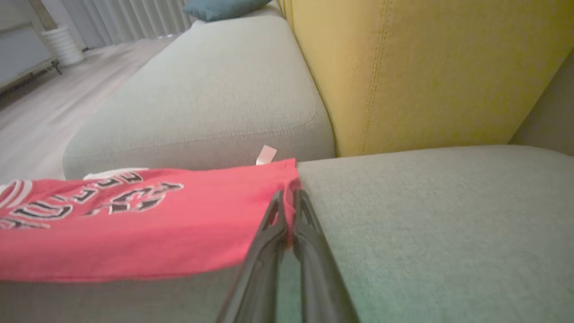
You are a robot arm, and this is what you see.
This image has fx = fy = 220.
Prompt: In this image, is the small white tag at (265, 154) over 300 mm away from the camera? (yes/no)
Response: Yes

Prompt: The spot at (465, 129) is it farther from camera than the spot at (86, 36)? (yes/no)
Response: No

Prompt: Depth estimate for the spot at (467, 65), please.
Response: Somewhere near 269 mm.

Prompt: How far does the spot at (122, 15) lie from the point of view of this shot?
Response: About 2726 mm from the camera.

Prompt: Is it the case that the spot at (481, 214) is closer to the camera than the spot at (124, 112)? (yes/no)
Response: Yes

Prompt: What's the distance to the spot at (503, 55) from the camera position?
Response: 262 mm from the camera.

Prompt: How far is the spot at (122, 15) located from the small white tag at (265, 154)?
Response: It comes to 3749 mm.

